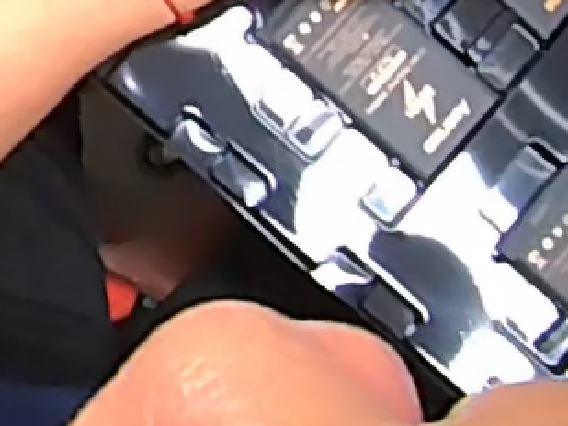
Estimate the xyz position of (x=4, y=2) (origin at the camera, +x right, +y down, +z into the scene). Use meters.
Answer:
(-0.095, -0.071, 0.395)

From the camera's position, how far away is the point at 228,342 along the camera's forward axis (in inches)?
4.66

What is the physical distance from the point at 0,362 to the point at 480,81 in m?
0.312

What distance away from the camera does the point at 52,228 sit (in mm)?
635

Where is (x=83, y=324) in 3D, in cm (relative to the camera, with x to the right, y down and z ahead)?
(-11.1, 6.1, 66.0)

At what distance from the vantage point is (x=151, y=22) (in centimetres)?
40.6

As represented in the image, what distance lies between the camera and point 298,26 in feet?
1.429

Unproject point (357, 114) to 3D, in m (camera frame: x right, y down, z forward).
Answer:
(0.028, -0.037, 0.441)

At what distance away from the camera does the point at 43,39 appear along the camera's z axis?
1.307ft

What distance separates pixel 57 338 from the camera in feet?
2.118

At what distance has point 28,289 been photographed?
0.628m

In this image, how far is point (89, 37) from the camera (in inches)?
15.85

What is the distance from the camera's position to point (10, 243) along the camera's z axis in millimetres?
614
